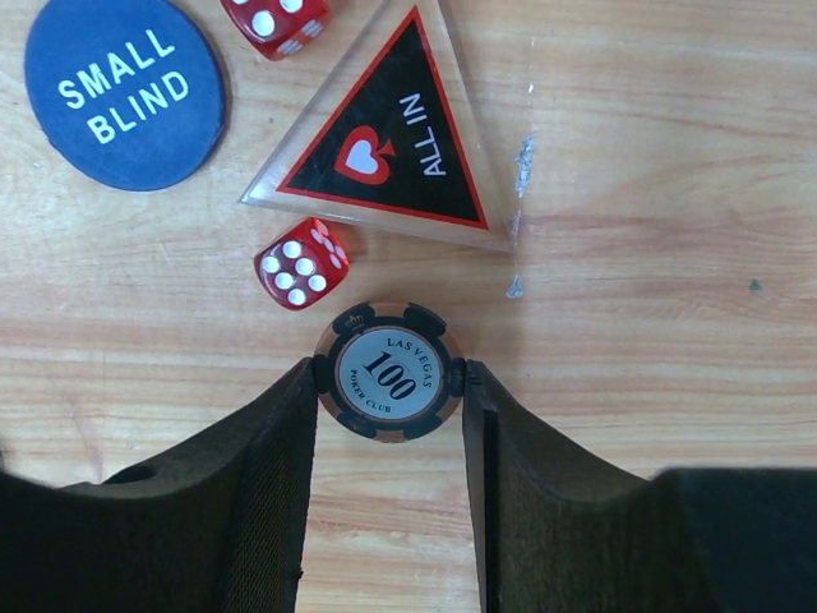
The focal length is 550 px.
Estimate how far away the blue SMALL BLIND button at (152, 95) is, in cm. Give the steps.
True size ≈ 4.9 cm
Edges: (28, 95), (226, 95)
Size in pixels = 226 − 28 = 198 px
Distance from the camera = focal length × true size / size in pixels = 550 × 4.9 / 198 = 13.6 cm
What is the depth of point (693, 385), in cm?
15.9
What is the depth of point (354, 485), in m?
0.17
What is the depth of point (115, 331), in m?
0.16
